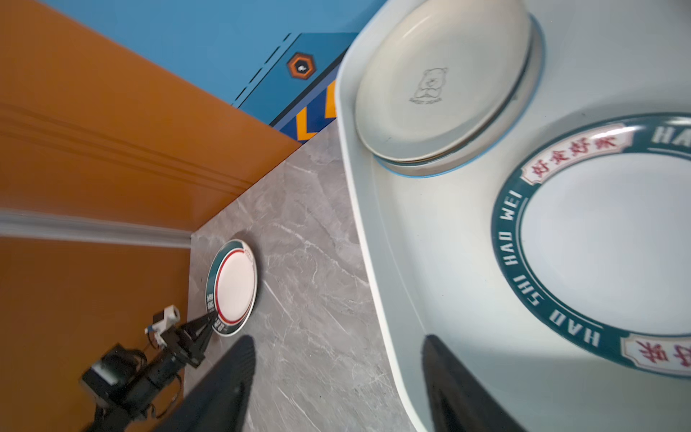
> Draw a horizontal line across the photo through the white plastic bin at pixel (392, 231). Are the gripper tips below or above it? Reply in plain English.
In the photo, the gripper tips are below the white plastic bin at pixel (392, 231).
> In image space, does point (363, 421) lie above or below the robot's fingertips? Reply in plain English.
Point (363, 421) appears below the robot's fingertips in the picture.
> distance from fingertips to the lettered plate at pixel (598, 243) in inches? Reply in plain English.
Right now, the lettered plate at pixel (598, 243) is 10.4 inches from the gripper tips.
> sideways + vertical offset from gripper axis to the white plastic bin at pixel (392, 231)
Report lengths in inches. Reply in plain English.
To line the gripper up with the white plastic bin at pixel (392, 231) in its own frame, it should move 2.9 inches to the right and 3.1 inches down.
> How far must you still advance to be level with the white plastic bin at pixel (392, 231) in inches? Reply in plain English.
The approach depth from the fingertips to the white plastic bin at pixel (392, 231) is about 8.1 inches.
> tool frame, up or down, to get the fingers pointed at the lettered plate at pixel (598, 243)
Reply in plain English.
For pointing at the lettered plate at pixel (598, 243), the required vertical shift in the end effector's frame is down.
